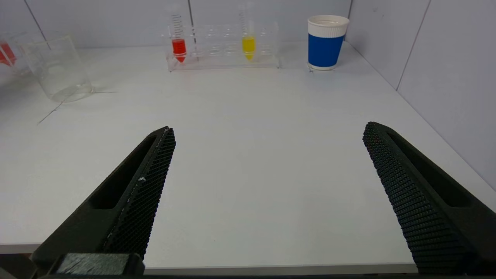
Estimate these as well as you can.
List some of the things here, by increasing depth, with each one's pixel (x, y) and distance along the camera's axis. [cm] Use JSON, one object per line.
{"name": "clear plastic beaker", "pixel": [52, 57], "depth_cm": 39.8}
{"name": "blue and white cup", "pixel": [326, 33], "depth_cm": 46.3}
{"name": "tube with red liquid", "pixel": [178, 42], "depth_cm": 51.8}
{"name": "tube with yellow liquid", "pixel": [248, 40], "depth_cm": 51.8}
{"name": "clear test tube rack", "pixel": [209, 46], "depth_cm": 62.1}

